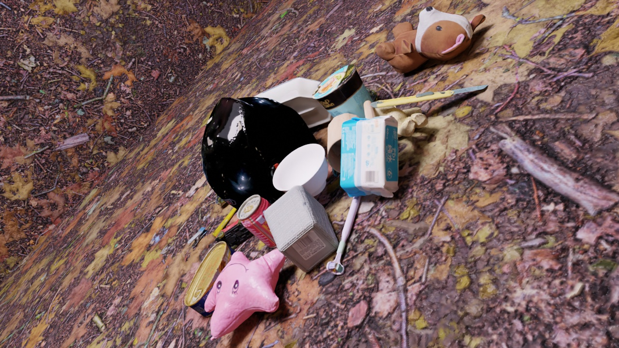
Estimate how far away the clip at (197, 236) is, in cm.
111.9
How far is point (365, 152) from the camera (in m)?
0.719
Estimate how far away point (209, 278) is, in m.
0.866
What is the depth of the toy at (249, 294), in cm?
76.2
